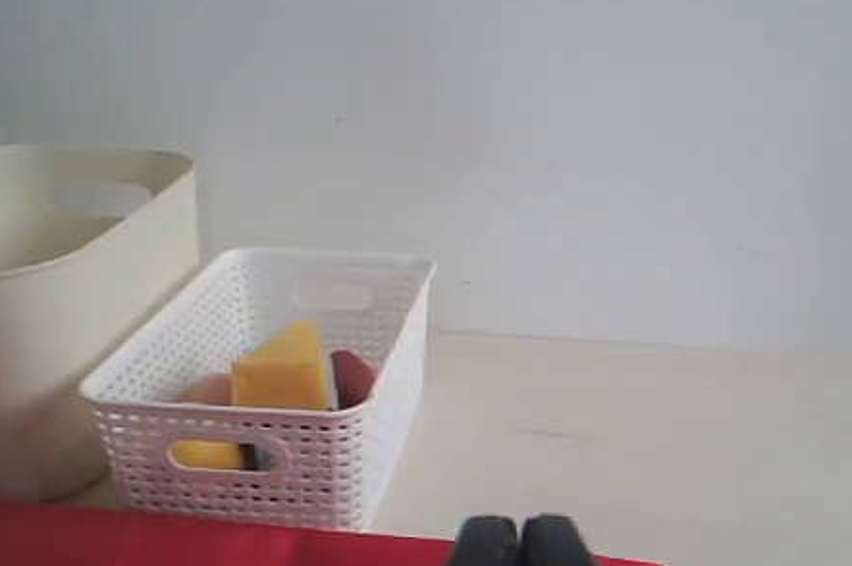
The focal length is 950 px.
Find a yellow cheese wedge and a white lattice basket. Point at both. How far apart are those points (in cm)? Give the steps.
Yellow cheese wedge: at (288, 372), depth ≈ 50.6 cm
White lattice basket: at (330, 459), depth ≈ 46.9 cm
Gap in the image plane ≈ 5.0 cm
Depth gap = 50.6 - 46.9 = 3.7 cm
Total distance = √(gap in the image plane² + depth gap²) = √(5.0² + 3.7²) = 6.2 cm
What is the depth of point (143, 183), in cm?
68.0
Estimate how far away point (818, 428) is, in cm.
62.2
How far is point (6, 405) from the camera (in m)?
0.493
